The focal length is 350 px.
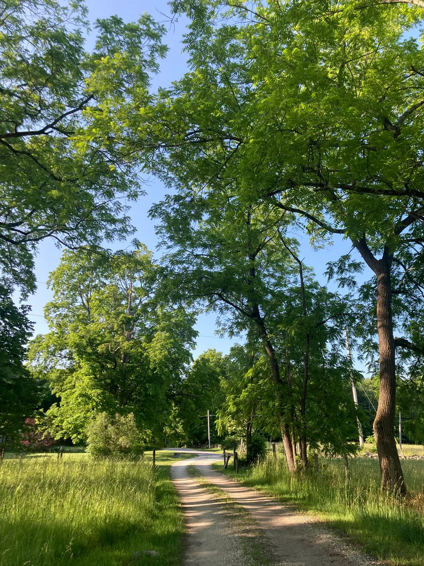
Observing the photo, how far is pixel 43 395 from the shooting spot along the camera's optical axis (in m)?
16.4

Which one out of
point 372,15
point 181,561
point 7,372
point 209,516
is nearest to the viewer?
point 181,561

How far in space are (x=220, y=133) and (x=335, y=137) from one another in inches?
105

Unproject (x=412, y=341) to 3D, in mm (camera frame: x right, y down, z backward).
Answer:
(5475, 1588, -9445)

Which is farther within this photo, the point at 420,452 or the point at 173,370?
the point at 420,452

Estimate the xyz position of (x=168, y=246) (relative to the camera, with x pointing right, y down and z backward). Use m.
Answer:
(-1.47, -1.23, -11.79)

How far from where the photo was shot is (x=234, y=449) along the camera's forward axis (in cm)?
1669

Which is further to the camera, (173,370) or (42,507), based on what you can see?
(173,370)

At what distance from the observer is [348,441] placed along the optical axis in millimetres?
11188

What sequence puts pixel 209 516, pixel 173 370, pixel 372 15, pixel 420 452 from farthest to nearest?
pixel 420 452 → pixel 173 370 → pixel 209 516 → pixel 372 15

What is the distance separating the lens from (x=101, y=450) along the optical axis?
1358cm

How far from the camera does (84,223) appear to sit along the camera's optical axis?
11.2m

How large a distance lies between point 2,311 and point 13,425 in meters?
4.88

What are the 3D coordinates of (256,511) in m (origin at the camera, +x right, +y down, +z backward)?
(1.02, 5.17, -7.83)

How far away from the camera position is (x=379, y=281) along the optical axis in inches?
359

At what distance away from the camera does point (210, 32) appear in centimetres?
739

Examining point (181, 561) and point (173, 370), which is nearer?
point (181, 561)

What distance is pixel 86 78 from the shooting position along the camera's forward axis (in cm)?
970

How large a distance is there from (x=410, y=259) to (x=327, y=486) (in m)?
6.61

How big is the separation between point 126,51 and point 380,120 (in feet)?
25.2

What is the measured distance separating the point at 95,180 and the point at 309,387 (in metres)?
9.60

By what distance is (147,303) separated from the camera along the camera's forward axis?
12859 mm

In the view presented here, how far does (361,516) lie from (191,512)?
13.0ft
